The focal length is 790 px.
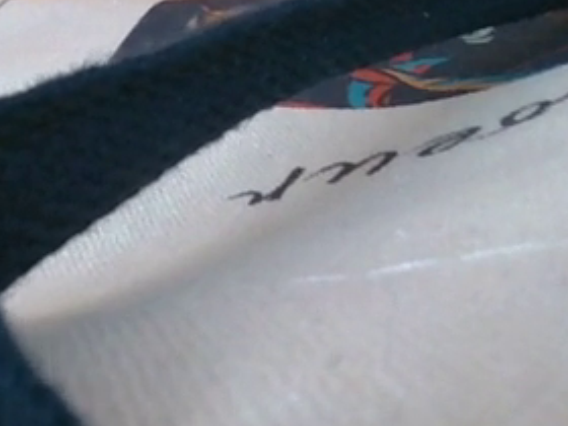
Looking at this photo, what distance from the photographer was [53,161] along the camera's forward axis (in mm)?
70

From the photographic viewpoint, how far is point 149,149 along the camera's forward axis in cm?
7.8

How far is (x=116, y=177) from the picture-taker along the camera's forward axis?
0.07 m

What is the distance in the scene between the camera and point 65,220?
7.1cm

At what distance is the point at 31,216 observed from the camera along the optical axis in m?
0.07
